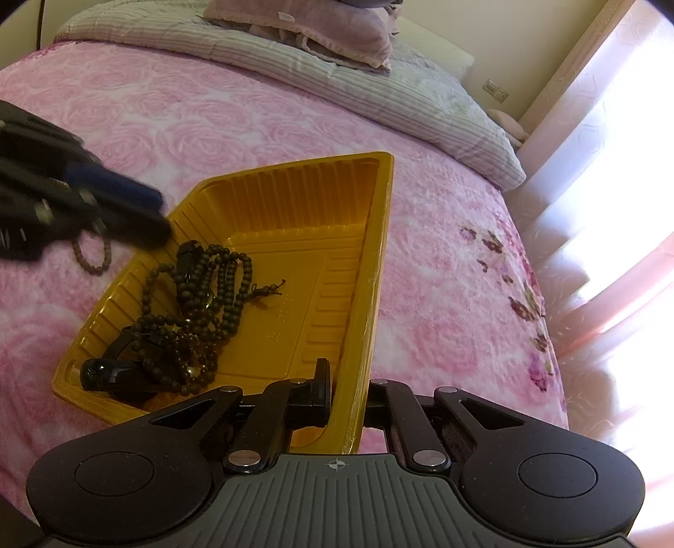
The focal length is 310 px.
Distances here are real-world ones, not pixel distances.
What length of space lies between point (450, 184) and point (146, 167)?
0.575 metres

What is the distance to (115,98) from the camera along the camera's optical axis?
1.242 ft

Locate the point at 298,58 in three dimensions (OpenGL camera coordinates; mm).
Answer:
(-86, 519, -560)

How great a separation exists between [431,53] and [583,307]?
1513mm

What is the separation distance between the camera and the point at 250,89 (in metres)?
0.547

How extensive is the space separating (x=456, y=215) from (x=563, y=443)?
0.557 metres

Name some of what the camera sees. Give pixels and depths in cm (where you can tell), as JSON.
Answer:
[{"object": "dark bead necklaces", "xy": [202, 295]}, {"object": "bed", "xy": [442, 316], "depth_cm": 37.3}]

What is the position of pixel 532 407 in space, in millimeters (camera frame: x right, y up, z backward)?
(261, -154, -339)

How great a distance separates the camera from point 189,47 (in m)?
0.521

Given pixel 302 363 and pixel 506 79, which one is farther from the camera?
pixel 506 79

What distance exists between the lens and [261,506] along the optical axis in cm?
4.2

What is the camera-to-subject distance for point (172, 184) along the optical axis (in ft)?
1.104

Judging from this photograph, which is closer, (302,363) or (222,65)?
(302,363)

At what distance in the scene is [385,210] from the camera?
0.188m

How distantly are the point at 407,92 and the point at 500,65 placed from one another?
1479 mm

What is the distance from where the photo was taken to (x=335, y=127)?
576 mm

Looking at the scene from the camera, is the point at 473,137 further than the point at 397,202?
Yes

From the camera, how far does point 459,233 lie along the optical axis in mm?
516
